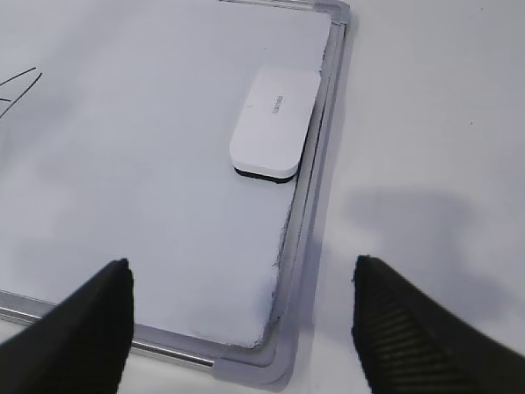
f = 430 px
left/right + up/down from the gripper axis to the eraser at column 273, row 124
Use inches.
right 1.3 and down 1.1

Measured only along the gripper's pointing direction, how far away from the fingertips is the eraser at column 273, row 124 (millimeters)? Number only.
271

